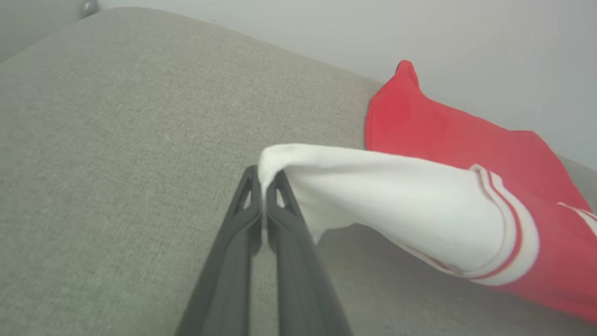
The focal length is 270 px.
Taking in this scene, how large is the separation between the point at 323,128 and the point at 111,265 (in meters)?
0.217

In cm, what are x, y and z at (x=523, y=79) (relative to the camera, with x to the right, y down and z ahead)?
(45.3, -17.8, 55.5)

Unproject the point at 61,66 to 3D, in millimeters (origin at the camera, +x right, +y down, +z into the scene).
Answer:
(-237, -101, 240)

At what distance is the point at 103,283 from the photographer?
150 millimetres

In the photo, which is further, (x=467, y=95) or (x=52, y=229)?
(x=467, y=95)

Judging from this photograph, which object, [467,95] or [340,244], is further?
[467,95]

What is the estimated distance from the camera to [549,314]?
23.6 centimetres

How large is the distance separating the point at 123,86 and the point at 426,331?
1.071ft

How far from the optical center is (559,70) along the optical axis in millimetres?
534

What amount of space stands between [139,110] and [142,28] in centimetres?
17.3

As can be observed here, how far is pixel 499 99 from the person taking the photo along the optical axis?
1.942ft

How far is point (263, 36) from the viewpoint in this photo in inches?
21.59

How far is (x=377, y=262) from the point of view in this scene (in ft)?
0.700

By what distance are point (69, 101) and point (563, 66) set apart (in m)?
0.794

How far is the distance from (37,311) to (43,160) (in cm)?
10.5

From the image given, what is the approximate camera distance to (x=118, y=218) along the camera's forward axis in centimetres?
17.1

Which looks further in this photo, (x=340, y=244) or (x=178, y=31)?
(x=178, y=31)

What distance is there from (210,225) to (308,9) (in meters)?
0.474

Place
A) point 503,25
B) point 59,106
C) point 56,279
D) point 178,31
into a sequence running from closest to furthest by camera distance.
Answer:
point 56,279 < point 59,106 < point 178,31 < point 503,25

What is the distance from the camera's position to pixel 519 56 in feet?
1.717

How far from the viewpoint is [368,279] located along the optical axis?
0.666 ft

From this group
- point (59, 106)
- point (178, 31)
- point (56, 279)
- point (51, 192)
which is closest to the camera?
point (56, 279)

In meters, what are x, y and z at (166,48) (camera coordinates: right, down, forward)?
(-0.159, -0.145, 0.306)
